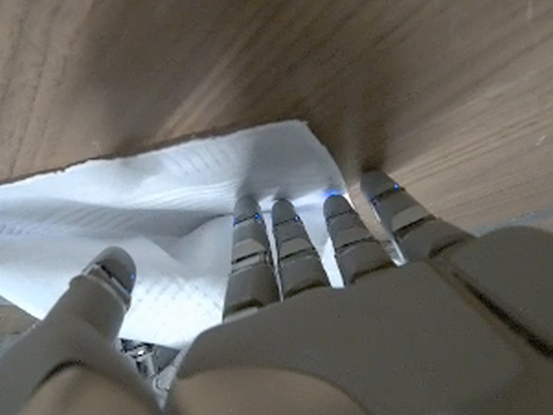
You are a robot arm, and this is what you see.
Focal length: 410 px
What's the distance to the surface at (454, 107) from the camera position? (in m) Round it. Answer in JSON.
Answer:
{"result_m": 0.15}
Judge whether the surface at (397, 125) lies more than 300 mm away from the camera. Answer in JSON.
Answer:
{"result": false}
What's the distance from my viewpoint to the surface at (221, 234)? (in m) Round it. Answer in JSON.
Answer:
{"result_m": 0.19}
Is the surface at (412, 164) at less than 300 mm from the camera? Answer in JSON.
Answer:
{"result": true}
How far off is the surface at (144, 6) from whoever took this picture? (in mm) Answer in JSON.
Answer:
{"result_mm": 99}
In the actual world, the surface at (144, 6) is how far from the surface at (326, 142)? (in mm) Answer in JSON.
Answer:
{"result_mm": 90}
